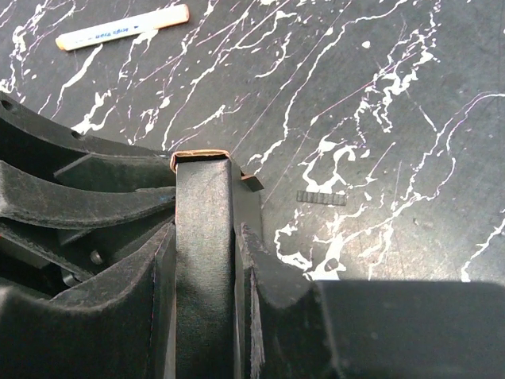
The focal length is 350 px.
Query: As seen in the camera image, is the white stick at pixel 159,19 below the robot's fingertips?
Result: no
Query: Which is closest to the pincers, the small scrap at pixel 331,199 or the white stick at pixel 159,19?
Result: the small scrap
